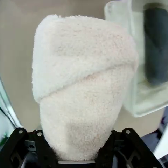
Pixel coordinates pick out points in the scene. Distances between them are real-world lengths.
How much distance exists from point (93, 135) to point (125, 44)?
2.51 inches

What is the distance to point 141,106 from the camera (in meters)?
0.318

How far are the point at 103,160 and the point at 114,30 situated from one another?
8.7cm

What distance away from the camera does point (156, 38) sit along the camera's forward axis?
0.269 m

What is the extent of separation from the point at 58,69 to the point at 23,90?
1.021ft

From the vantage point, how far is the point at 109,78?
0.242 ft

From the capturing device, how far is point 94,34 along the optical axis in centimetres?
6.7

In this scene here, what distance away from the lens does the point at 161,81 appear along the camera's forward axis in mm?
323

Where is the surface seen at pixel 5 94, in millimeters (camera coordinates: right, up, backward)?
(-345, -43, -479)

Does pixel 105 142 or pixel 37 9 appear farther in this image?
pixel 37 9

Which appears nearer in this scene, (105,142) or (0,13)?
(105,142)

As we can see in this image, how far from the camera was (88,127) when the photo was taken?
3.25 inches

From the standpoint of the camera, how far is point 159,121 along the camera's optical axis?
537 millimetres

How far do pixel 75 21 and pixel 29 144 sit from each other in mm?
102

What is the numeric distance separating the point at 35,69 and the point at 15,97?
0.320 m

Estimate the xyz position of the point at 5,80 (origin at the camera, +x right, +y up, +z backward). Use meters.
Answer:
(-0.223, 0.012, -0.315)

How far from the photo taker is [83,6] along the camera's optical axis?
0.276 m

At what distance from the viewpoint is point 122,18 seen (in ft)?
0.724

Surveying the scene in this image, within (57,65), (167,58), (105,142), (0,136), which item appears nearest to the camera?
(57,65)

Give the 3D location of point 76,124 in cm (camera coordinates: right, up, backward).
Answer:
(-0.5, -2.7, -8.1)

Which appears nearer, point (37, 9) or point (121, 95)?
point (121, 95)

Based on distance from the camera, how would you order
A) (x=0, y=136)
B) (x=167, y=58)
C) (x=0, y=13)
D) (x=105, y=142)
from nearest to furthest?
1. (x=105, y=142)
2. (x=0, y=13)
3. (x=167, y=58)
4. (x=0, y=136)

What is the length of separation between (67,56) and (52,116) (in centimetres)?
4.1
